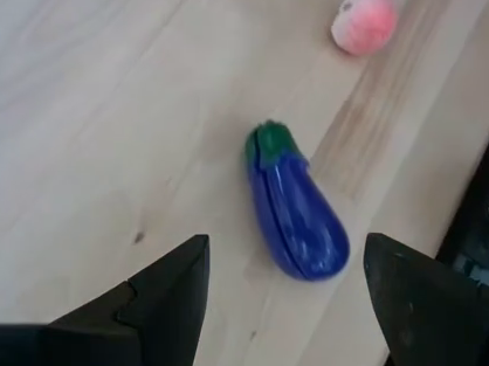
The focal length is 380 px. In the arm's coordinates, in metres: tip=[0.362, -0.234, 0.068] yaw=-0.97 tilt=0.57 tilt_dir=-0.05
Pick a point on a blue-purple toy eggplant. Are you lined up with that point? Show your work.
Blue-purple toy eggplant: pixel (303, 230)
Spot straight below the gripper: (212, 239)
Error right in the picture ≈ 0.030 m
Error up in the picture ≈ 0.003 m
Picture right, in the arm's axes = (cos(yaw), sin(yaw)) = (cos(-0.97), sin(-0.97)) = (0.565, -0.825)
Picture up, in the arm's axes = (-sin(yaw), cos(yaw)) = (0.825, 0.565)
Move = error right × picture right + error up × picture up = 0.030 × (0.565, -0.825) + 0.003 × (0.825, 0.565) = (0.019, -0.023) m
New position = tip + move = (0.362, -0.234) + (0.019, -0.023) = (0.381, -0.257) m
Distance to move = √(0.019² + (-0.023)²) = 0.030 m
Lined up (within 0.02 m)? 0.030 ≥ 0.02, so no
